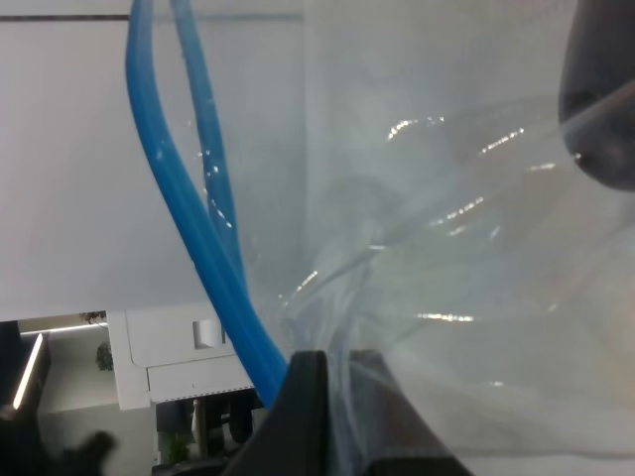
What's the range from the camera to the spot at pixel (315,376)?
10.3 centimetres.
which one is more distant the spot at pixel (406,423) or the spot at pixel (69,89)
The spot at pixel (69,89).
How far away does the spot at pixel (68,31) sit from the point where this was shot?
64.4 centimetres.
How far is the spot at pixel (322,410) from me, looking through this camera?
9.4 centimetres.
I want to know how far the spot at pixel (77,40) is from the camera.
64.9 centimetres.
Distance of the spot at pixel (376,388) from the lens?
9.8 centimetres.
